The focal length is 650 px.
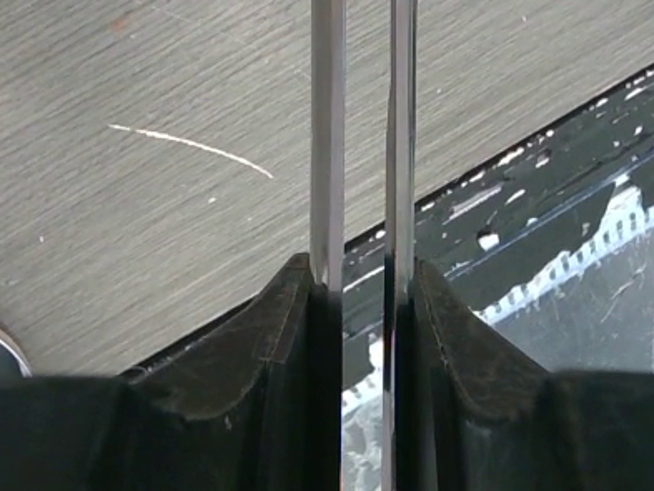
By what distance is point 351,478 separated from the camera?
497 millimetres

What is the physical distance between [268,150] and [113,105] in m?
0.073

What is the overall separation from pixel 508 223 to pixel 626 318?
0.174 meters

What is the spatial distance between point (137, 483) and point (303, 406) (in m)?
0.069

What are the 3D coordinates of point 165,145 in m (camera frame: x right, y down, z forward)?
(-0.072, -0.045, 0.295)

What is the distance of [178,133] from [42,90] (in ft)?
0.189

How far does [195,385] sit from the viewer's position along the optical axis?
0.257 feet

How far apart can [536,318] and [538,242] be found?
73 millimetres

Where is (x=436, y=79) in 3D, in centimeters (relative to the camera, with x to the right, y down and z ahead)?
(5.5, -8.3, 31.9)

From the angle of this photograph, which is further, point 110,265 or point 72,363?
point 72,363

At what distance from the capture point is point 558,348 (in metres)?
0.492

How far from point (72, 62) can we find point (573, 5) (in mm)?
239

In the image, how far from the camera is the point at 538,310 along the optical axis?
17.91 inches

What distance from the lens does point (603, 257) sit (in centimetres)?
44.4

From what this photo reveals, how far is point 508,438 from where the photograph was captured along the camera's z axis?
0.046 m

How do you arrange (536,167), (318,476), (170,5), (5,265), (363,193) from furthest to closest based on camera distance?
(536,167) > (363,193) > (5,265) > (170,5) > (318,476)

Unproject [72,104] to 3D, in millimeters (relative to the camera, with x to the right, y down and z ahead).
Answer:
(-104, -58, 270)

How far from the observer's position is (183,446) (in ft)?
0.161

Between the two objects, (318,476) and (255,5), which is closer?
(318,476)

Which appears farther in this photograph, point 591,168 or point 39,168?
point 591,168

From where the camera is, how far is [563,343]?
1.606 feet

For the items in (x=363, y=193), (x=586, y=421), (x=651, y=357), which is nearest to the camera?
(x=586, y=421)

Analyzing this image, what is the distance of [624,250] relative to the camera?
1.471ft
